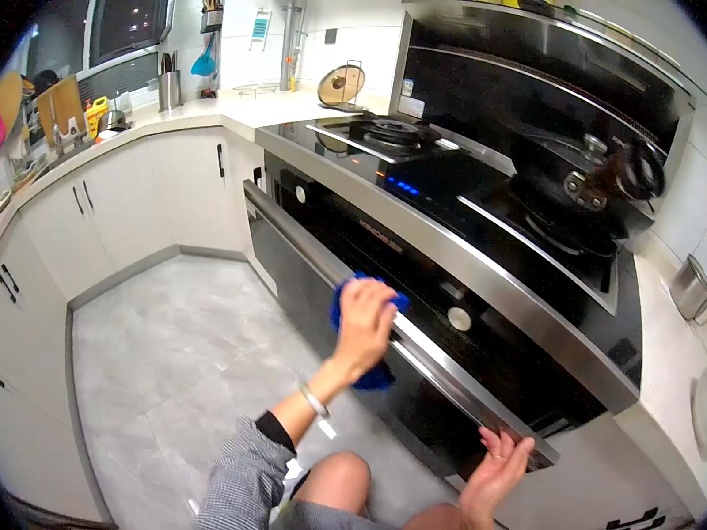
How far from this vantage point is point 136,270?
113.4 cm

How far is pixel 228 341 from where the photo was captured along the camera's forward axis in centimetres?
101.4

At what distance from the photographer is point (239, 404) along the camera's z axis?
852 millimetres

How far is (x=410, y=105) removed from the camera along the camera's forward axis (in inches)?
30.94

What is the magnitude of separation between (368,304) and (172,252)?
144.9cm

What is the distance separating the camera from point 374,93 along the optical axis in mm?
992

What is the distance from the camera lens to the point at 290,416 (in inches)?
12.95

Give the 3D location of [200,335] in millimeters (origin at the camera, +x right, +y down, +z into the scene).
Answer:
(-660, 293, 1005)

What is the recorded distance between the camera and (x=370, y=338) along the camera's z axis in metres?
0.375

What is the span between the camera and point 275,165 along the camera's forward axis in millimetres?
755

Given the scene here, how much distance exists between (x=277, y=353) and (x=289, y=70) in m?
1.459

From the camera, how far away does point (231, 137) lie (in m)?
0.892

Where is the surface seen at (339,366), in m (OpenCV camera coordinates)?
(-0.021, 0.146, 0.372)

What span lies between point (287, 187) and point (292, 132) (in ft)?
3.115

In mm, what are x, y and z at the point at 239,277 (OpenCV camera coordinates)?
(-563, 59, 1266)
